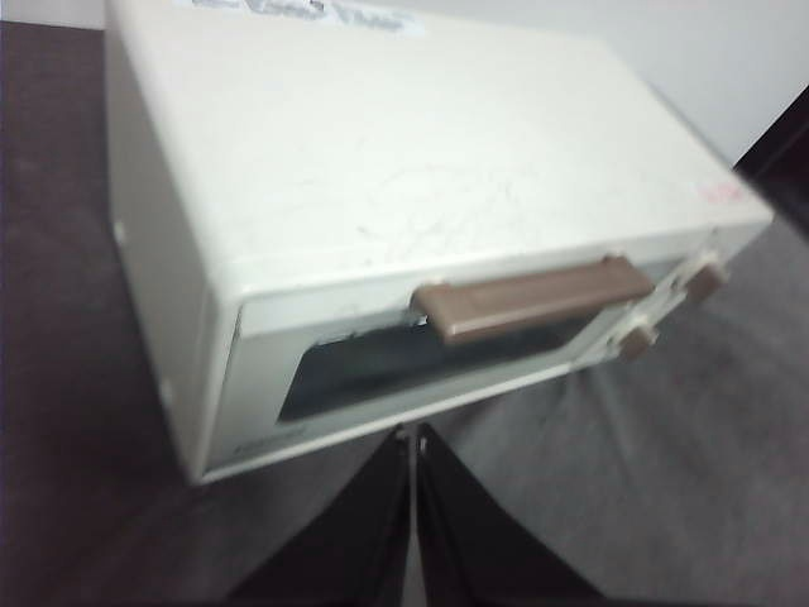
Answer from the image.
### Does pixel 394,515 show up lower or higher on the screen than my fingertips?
Lower.

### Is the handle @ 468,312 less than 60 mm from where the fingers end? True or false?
False.

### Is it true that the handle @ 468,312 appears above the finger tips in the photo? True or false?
True.

